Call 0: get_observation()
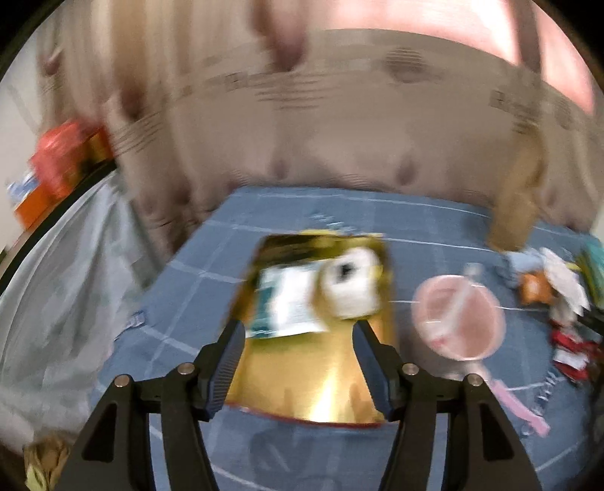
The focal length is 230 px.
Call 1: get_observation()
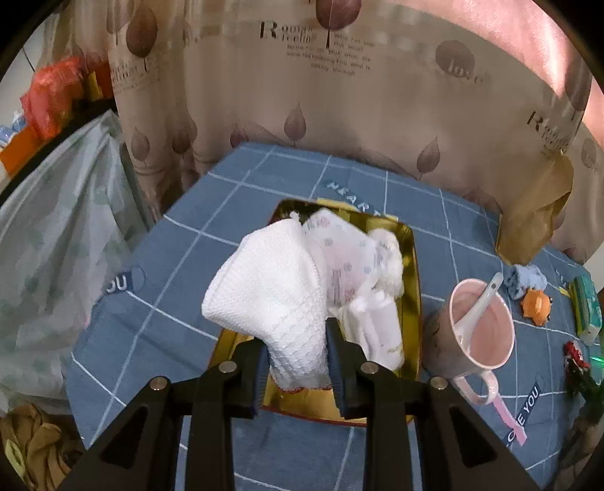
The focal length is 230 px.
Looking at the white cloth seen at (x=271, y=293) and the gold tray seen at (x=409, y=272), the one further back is the gold tray.
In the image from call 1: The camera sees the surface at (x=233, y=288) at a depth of 0.097m.
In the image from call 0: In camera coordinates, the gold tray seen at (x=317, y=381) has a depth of 0.219m.
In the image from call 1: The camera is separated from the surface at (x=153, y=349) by 0.206m.
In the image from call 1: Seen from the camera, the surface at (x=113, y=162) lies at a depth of 0.445m.
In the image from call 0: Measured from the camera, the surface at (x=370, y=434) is 0.168m away.
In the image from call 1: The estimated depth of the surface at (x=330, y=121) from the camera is 0.395m.
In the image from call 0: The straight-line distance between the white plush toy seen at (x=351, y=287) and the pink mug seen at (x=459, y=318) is 0.128m.
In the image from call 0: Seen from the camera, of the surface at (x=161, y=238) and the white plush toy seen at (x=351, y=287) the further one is the surface at (x=161, y=238).
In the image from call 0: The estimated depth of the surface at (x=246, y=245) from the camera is 0.397m.
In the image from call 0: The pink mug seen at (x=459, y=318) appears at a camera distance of 0.198m.
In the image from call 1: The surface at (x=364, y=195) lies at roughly 0.381m from the camera.
